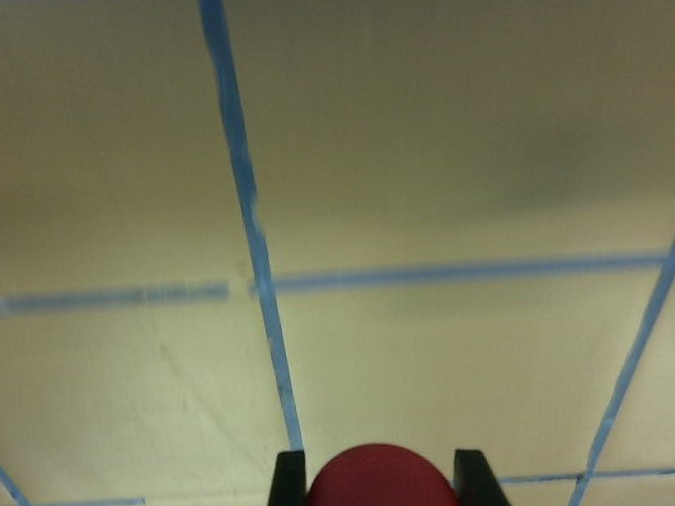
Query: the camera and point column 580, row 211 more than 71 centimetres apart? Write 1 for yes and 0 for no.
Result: 0
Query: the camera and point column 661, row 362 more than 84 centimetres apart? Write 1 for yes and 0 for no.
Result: 0
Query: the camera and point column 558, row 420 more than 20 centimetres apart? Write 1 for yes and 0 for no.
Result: 1
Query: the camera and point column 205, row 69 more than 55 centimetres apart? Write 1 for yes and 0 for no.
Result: 0
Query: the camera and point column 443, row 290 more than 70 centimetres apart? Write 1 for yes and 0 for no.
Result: 0
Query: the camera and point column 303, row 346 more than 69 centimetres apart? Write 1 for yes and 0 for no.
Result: 0
